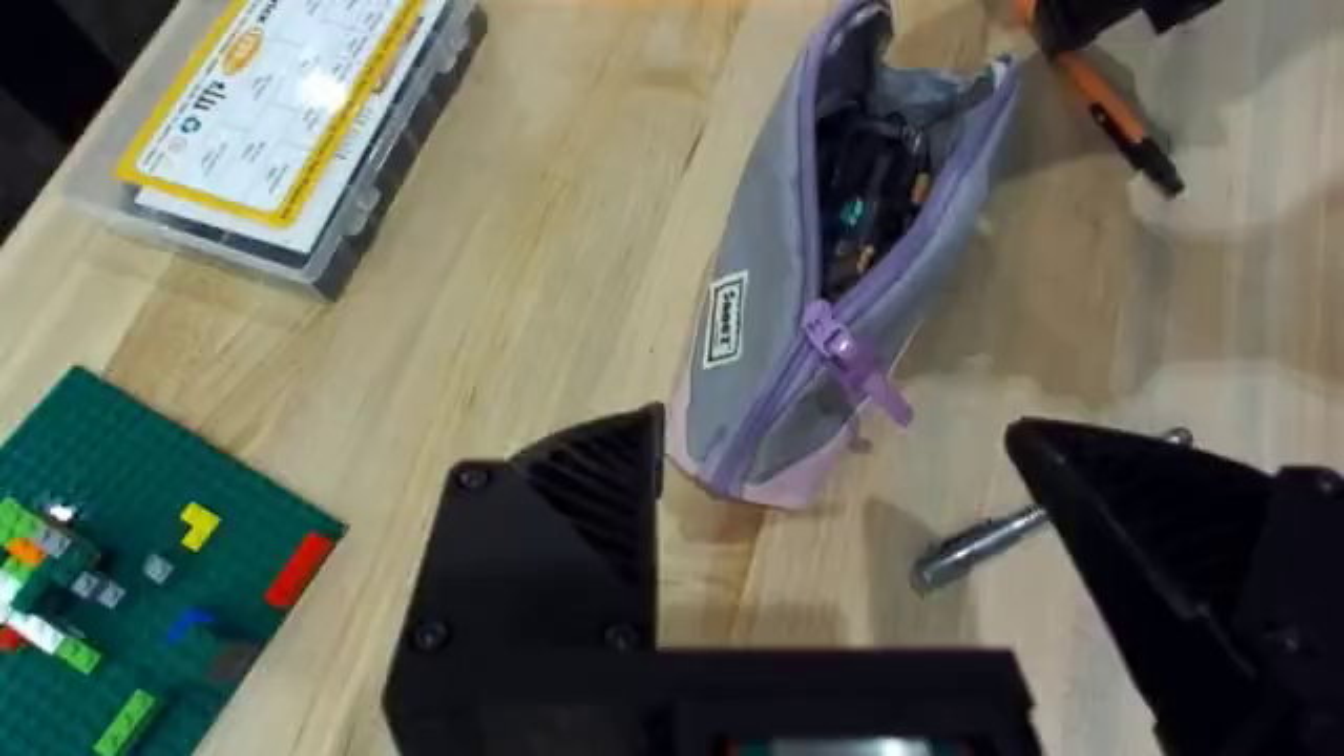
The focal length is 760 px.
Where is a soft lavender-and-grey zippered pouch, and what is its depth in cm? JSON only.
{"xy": [794, 353], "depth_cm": 27.8}
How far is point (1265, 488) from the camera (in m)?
0.138
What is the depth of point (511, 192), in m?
0.406
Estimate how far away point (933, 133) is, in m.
0.384
